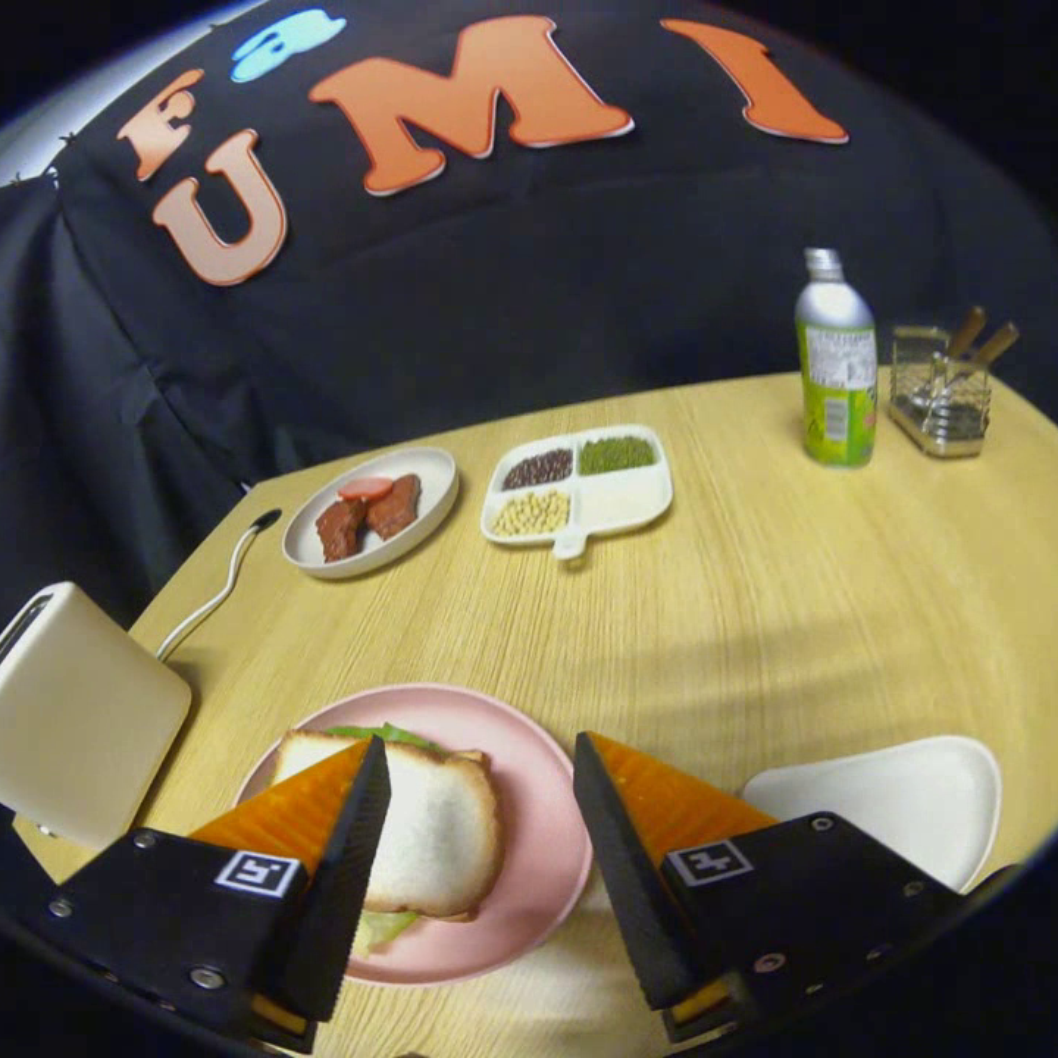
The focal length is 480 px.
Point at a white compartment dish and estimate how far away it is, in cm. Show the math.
Location: (578, 484)
Edge pixels: (481, 512), (672, 478)
Size in the image = √((672 − 481)² + (512 − 478)²) = 194 px
Real size ≈ 16.5 cm
Distance = focal length × real size / size in the image = 480 × 16.5 / 194 = 40.8 cm
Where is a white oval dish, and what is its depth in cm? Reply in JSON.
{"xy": [372, 510], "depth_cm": 49.1}
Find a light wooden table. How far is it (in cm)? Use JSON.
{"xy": [845, 617], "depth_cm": 21.1}
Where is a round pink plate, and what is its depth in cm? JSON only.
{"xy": [537, 823], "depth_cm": 18.2}
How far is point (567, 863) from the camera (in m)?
0.158
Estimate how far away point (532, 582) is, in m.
0.342
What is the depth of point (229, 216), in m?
0.534
